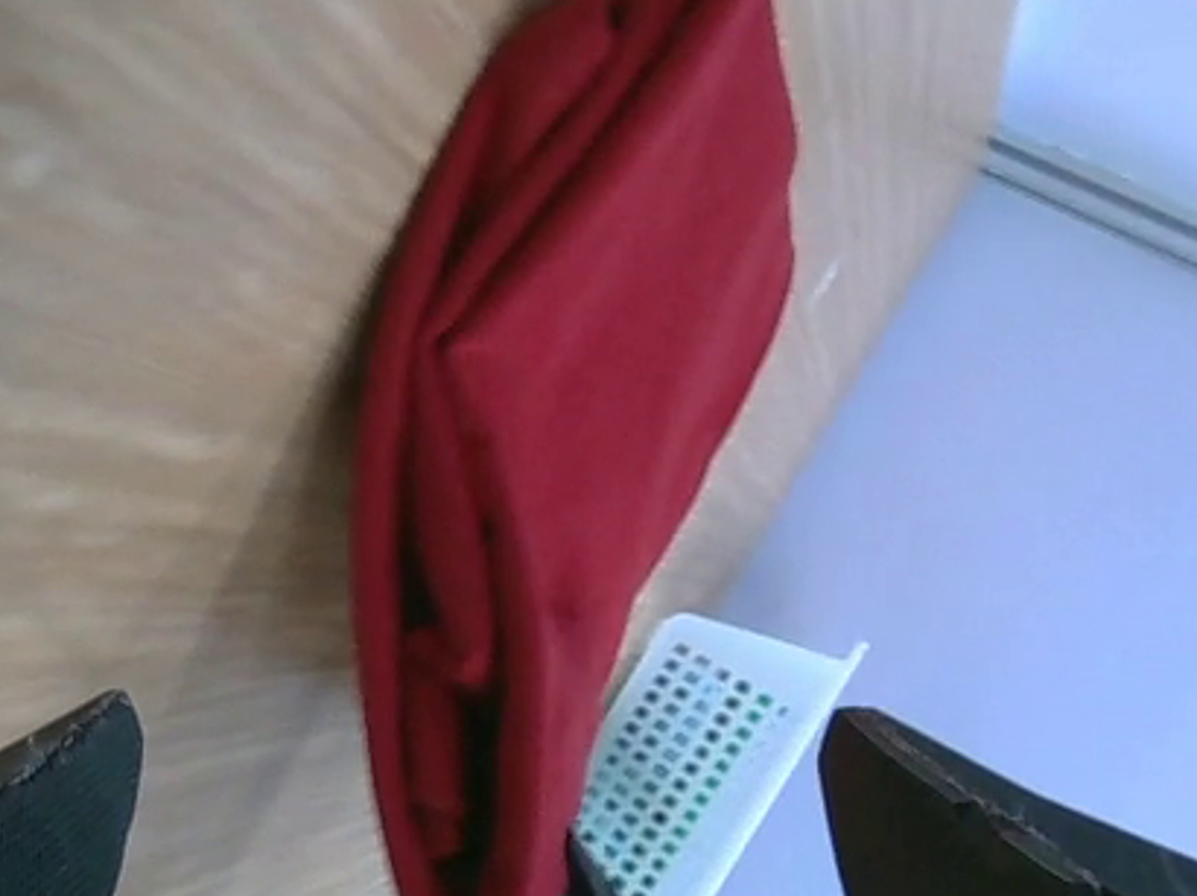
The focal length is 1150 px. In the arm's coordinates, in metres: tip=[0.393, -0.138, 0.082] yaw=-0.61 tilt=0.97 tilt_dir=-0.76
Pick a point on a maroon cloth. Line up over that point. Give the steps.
Maroon cloth: at (585, 287)
Going straight down, the gripper lands at: (101, 471)
Error right in the picture ≈ 0.094 m
Error up in the picture ≈ -0.021 m (measured parallel to the ground, though from here the point appears above the landing spot)
Picture right, in the arm's axes = (cos(yaw), sin(yaw)) = (cos(-0.61), sin(-0.61)) = (0.820, -0.573)
Picture up, in the arm's axes = (-sin(yaw), cos(yaw)) = (0.573, 0.820)
Move = error right * picture right + error up * picture up = 0.094 * (0.820, -0.573) + (-0.021) * (0.573, 0.820) = (0.065, -0.071) m
Goal = tip + move = (0.393, -0.138) + (0.065, -0.071) = (0.458, -0.209) m
Distance to move = sqrt(0.065^2 + (-0.071)^2) = 0.096 m
Lined up before the move (within 0.02 m)? 0.096 >= 0.02, so no
